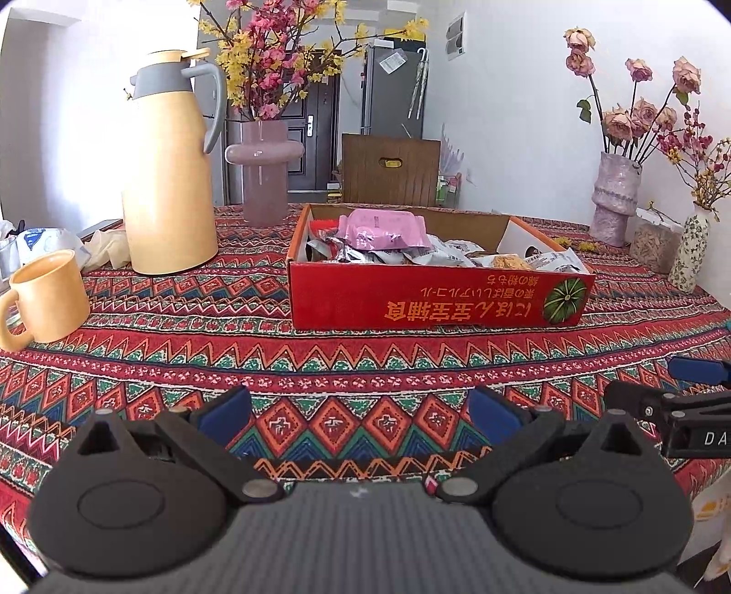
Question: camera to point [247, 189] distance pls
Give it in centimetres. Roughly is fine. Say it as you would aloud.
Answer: fifty-nine centimetres

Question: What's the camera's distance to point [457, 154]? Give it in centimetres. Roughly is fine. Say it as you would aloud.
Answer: two hundred eleven centimetres

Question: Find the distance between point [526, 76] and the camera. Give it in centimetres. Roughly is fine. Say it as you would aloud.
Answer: one hundred eighteen centimetres

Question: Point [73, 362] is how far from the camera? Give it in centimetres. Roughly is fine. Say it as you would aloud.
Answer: twenty-four centimetres

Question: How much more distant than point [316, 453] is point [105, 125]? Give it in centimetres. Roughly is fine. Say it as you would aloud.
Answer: one hundred eighty-two centimetres

